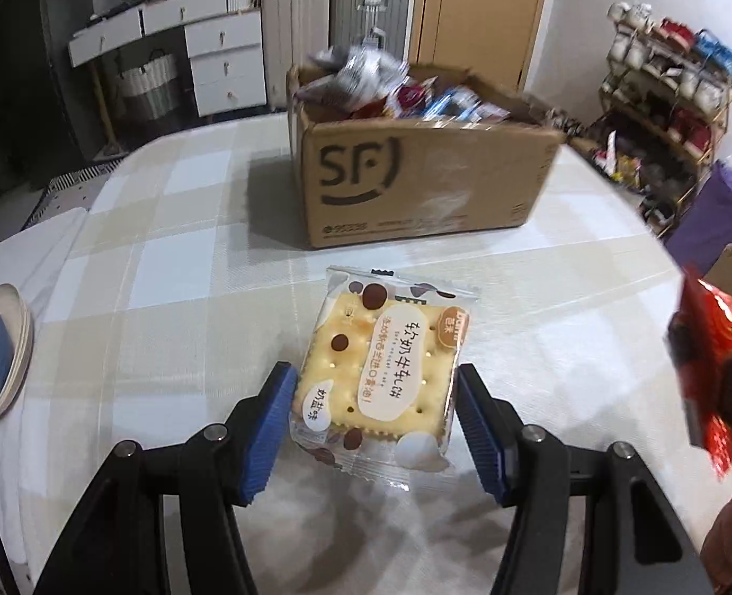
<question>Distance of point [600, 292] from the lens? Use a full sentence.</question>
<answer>Point [600, 292] sits 280 millimetres from the camera.</answer>
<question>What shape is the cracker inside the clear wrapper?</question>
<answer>Roughly square with wavy edges</answer>
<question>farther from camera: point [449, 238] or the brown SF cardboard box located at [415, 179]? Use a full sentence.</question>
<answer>For point [449, 238] versus the brown SF cardboard box located at [415, 179], the deeper object is point [449, 238].</answer>
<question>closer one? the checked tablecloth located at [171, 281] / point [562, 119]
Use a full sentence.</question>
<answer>Between the checked tablecloth located at [171, 281] and point [562, 119], the one more in the foreground is the checked tablecloth located at [171, 281].</answer>
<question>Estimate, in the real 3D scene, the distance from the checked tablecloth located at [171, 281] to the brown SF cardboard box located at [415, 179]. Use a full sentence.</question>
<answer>Measured in 3D, the distance from the checked tablecloth located at [171, 281] to the brown SF cardboard box located at [415, 179] is 241 millimetres.</answer>
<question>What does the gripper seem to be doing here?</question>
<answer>It seems to be picking up or putting down a wrapped cracker on the table.</answer>
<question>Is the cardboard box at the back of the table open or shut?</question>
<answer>The cardboard box is open, with packets showing at the top.</answer>
